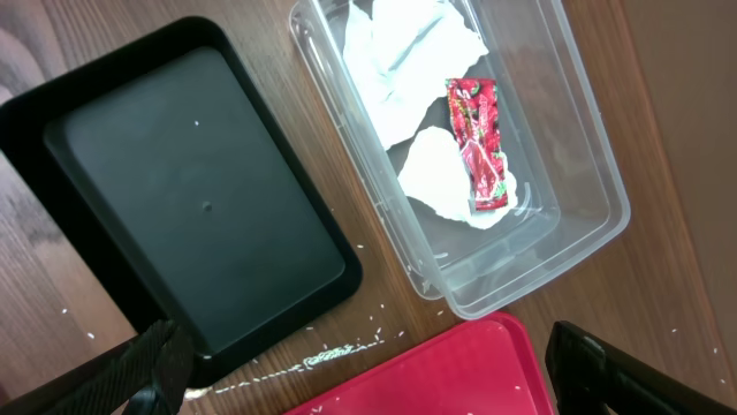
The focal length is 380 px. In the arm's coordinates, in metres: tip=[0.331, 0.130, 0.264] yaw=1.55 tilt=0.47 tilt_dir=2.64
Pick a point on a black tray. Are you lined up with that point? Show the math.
Black tray: at (144, 144)
Going straight down, the gripper lands at: (303, 230)
Offset right in the picture ≈ -0.140 m
Offset up in the picture ≈ 0.077 m
Picture right, in the arm's axes = (cos(yaw), sin(yaw)) = (cos(1.55), sin(1.55)) = (0.021, 1.000)
Picture up, in the arm's axes = (-sin(yaw), cos(yaw)) = (-1.000, 0.021)
Move = offset right · picture right + offset up · picture up = -0.140 · (0.021, 1.000) + 0.077 · (-1.000, 0.021) = (-0.080, -0.138) m
Goal = tip + move = (0.331, 0.130) + (-0.080, -0.138) = (0.251, -0.008) m
Distance to move = √((-0.080)² + (-0.138)²) = 0.160 m
Lined up (within 0.02 m)? 0.160 ≥ 0.02, so no
